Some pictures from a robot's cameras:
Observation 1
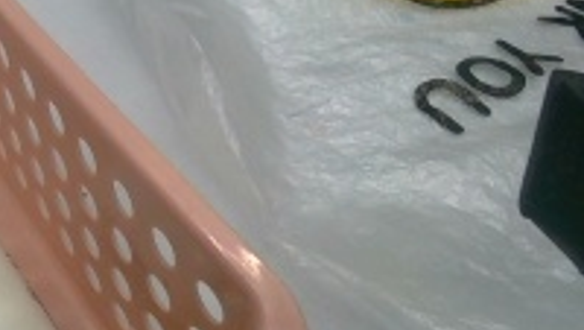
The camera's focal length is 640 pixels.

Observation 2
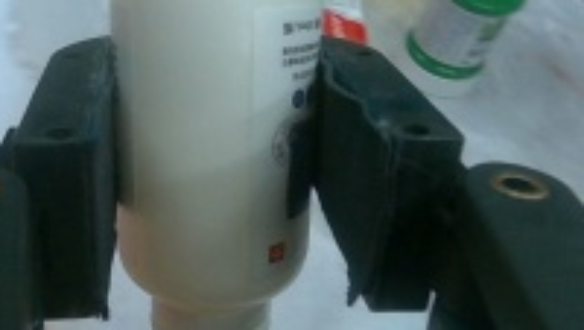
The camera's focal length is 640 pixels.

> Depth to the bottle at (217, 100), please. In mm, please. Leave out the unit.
83
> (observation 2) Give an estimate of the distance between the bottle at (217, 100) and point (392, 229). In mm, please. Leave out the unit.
27
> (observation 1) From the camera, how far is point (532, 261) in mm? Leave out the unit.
226
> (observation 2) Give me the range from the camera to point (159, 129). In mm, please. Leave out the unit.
89
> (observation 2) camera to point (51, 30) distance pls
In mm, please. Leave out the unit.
281
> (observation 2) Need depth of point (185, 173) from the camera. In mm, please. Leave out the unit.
93
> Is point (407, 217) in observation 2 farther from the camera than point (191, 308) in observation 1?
No
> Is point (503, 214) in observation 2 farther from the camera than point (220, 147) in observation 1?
No
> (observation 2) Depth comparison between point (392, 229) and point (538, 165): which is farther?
point (538, 165)
